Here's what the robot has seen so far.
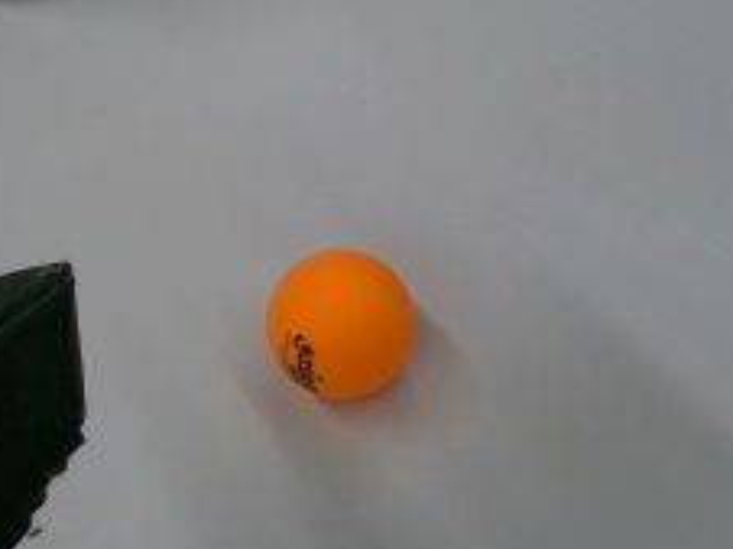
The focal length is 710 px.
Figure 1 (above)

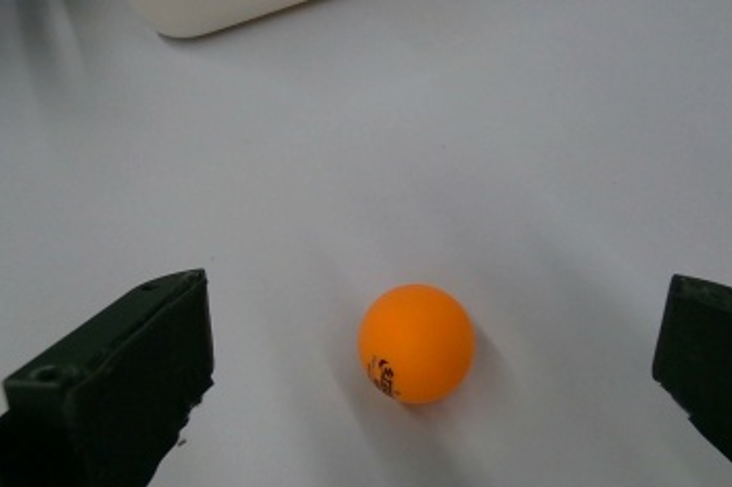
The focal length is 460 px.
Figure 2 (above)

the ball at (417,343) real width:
3.9 cm
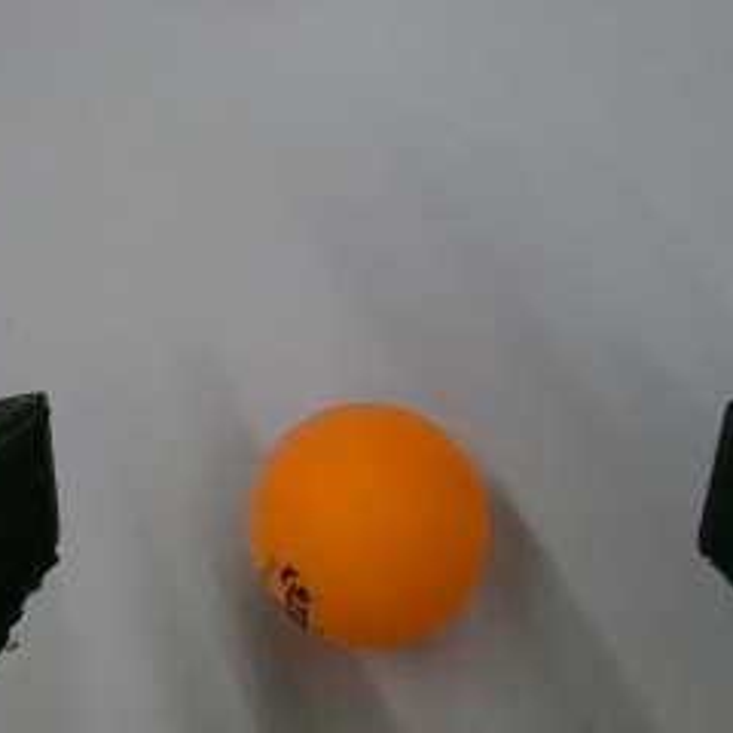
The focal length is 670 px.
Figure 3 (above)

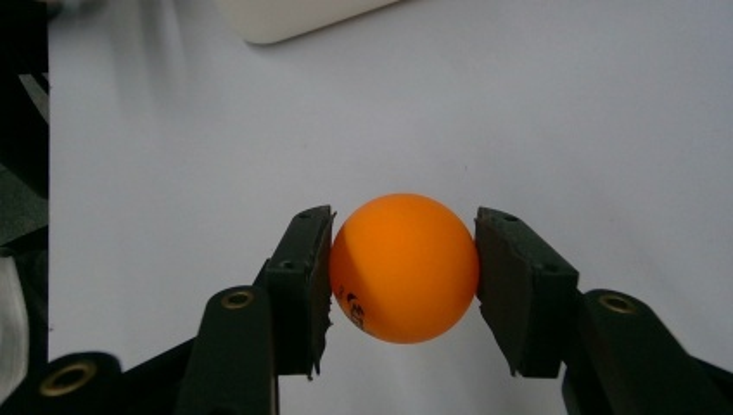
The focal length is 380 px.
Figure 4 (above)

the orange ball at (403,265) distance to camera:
7.3 cm
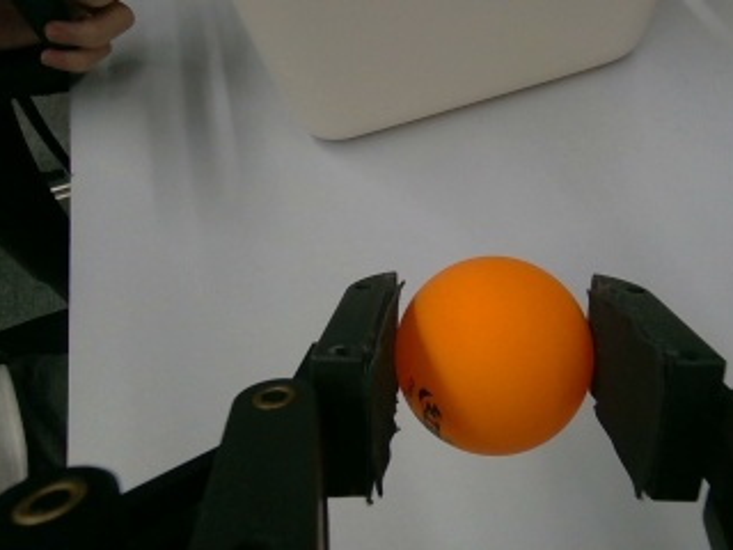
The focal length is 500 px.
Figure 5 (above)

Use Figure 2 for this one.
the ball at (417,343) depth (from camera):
14.3 cm
